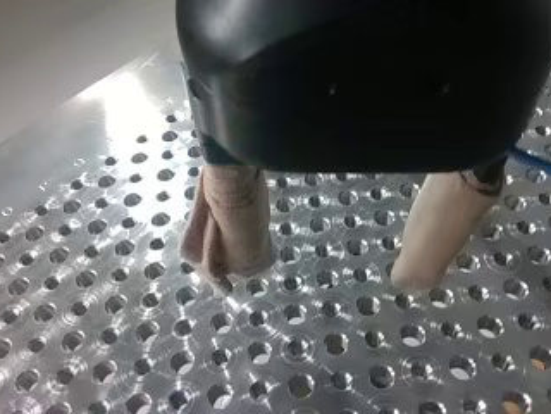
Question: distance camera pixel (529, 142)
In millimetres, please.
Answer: 245 millimetres

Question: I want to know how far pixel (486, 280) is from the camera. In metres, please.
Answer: 0.199 metres

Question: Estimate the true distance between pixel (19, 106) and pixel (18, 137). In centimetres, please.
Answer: 3.0 centimetres

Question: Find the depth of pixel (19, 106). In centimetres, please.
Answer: 31.3 centimetres

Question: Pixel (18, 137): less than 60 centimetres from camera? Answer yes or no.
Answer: yes

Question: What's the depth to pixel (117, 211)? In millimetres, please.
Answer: 249 millimetres

